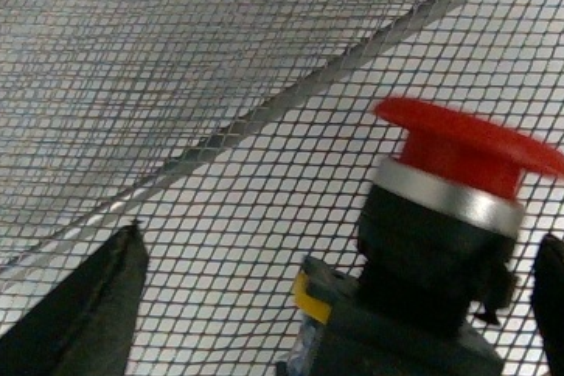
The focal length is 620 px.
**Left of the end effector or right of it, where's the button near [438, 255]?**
Right.

